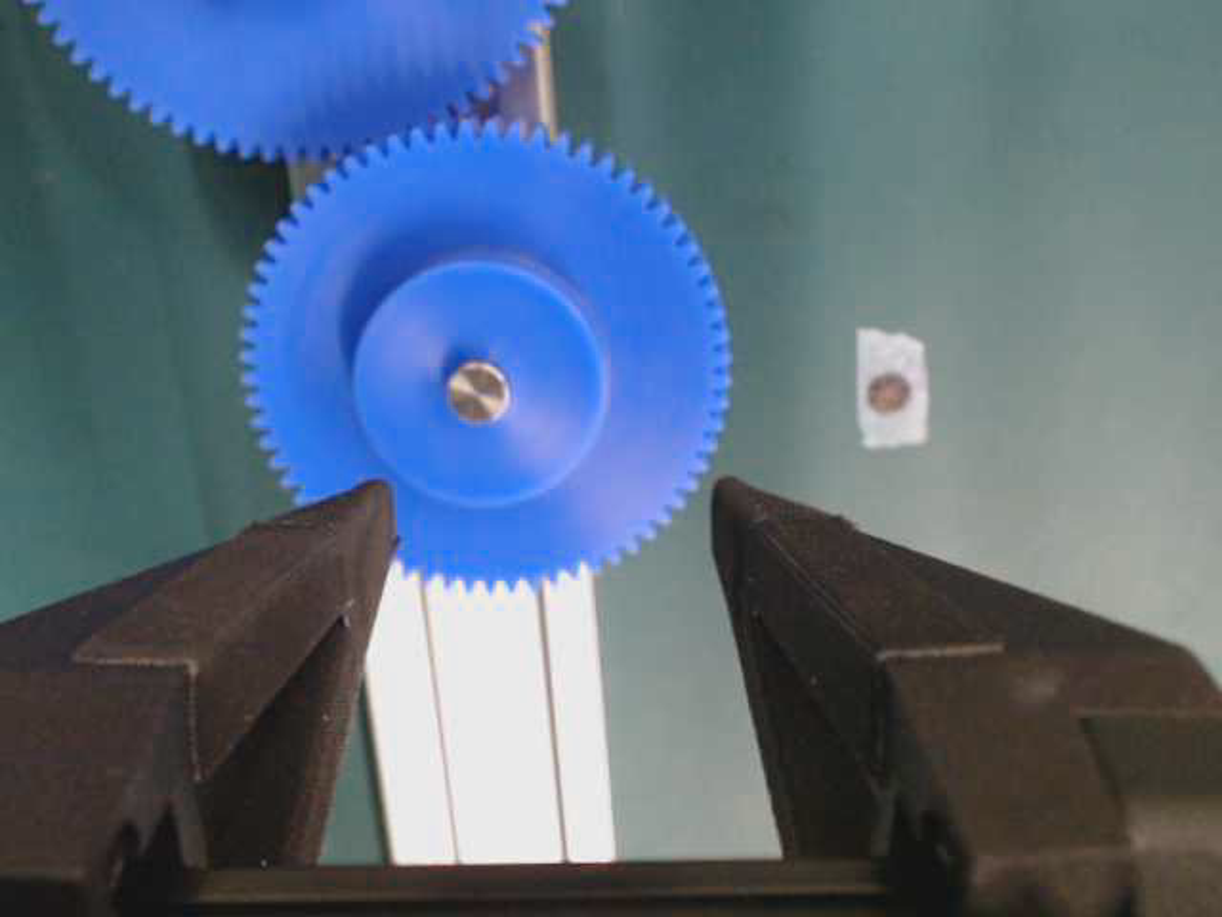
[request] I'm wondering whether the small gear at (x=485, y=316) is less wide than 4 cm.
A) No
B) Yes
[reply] A
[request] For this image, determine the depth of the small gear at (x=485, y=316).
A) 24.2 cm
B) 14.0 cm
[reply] A
